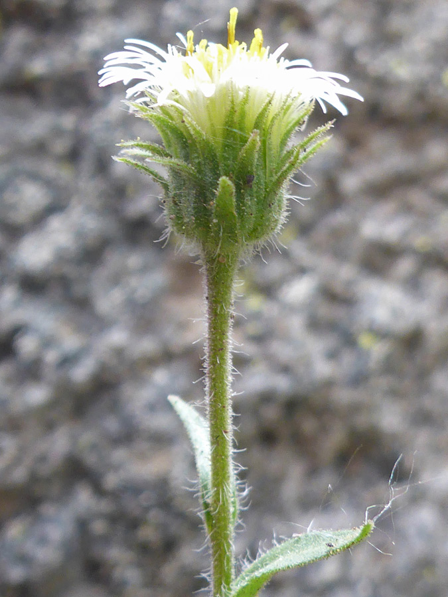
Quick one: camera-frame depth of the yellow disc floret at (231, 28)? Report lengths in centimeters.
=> 5.1 centimeters
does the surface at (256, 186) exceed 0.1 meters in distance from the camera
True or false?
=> False
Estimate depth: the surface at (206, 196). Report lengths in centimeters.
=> 4.7 centimeters
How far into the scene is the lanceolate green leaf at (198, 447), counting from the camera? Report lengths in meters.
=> 0.055 meters
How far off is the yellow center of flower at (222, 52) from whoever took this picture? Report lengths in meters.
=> 0.048 meters
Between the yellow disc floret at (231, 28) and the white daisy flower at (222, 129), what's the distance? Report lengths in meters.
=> 0.008 meters
